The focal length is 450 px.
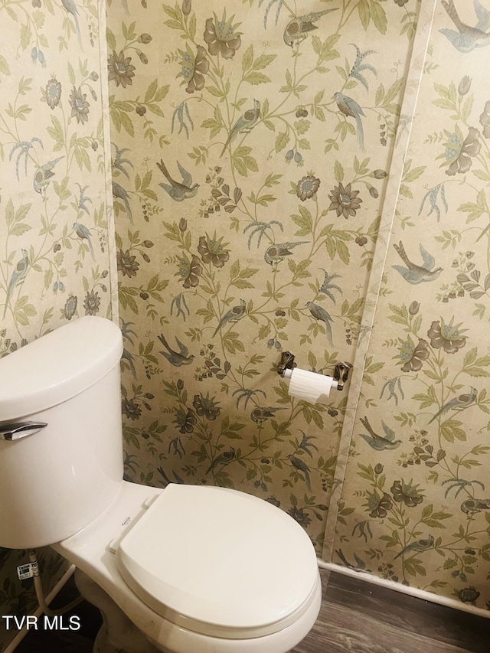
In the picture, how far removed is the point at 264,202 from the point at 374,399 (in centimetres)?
57

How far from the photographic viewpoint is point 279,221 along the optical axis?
1.08 metres

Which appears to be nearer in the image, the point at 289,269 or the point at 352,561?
the point at 289,269

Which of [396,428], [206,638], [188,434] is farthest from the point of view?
[188,434]

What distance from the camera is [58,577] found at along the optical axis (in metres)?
1.27

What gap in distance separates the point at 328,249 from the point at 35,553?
3.21 feet

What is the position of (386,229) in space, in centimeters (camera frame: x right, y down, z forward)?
(32, -22, 101)

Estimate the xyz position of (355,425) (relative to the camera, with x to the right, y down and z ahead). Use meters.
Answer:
(0.30, 0.27, 1.20)

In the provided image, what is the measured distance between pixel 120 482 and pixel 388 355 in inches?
28.7

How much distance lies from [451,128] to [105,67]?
80 centimetres

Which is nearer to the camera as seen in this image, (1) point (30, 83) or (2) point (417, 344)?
(1) point (30, 83)

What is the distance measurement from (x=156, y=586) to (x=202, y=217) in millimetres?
821

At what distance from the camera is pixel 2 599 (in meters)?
1.05

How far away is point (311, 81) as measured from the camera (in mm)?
958

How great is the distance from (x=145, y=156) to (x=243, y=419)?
0.76 metres

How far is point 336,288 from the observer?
1.09 metres

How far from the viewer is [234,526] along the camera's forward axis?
0.96 metres

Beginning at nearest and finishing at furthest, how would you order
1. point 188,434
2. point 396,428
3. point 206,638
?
point 206,638, point 396,428, point 188,434

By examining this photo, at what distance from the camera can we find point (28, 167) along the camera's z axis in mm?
892

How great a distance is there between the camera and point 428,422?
1141 millimetres

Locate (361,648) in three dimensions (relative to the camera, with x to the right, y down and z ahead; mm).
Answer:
(309, 853, 1184)

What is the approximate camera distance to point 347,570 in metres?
1.38

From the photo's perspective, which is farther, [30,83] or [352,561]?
[352,561]
